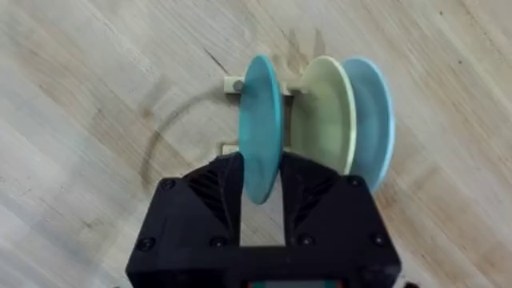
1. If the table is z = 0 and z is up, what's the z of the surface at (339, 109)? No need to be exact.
approx. 10 centimeters
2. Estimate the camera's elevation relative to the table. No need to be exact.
approx. 29 centimeters
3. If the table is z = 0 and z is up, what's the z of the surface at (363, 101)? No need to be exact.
approx. 10 centimeters
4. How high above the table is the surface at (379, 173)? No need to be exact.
approx. 12 centimeters
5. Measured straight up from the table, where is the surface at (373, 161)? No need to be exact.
approx. 11 centimeters
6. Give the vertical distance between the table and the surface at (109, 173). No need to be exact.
approx. 0 centimeters
